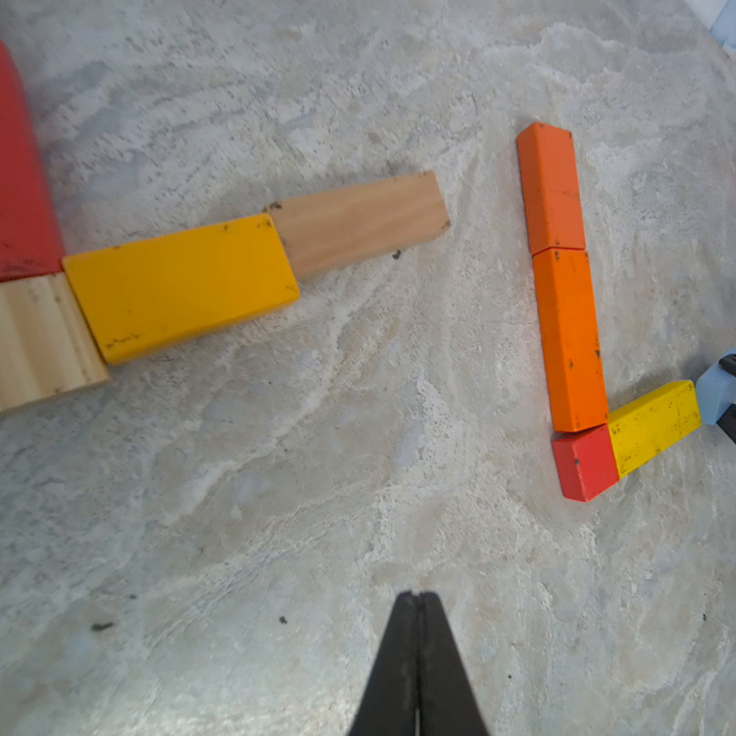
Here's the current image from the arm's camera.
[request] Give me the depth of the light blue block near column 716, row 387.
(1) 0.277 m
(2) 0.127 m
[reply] (1) 0.277 m
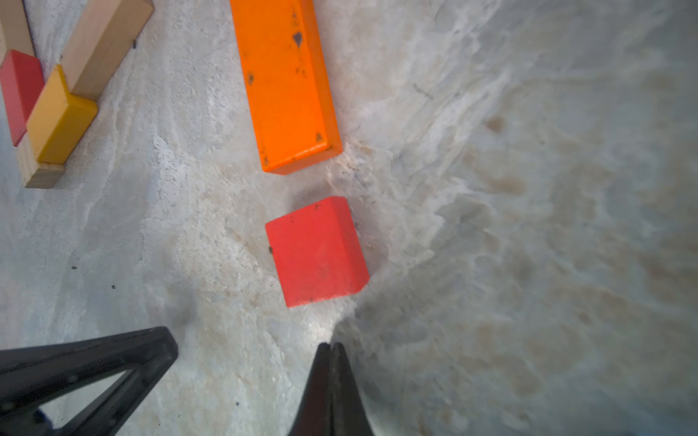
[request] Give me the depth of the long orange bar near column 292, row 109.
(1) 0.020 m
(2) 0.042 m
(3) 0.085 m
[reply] (3) 0.085 m
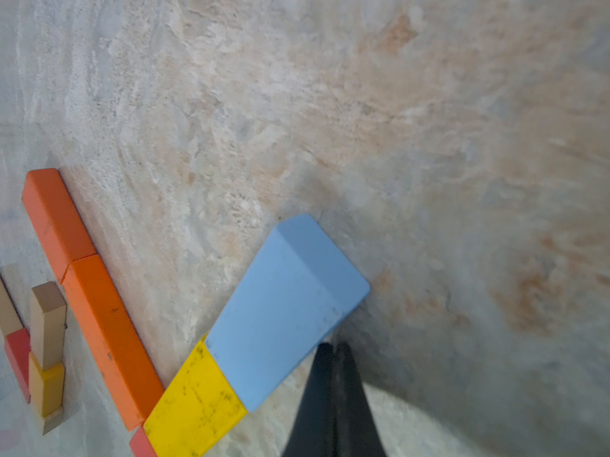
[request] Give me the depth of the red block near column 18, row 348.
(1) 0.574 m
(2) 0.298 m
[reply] (2) 0.298 m
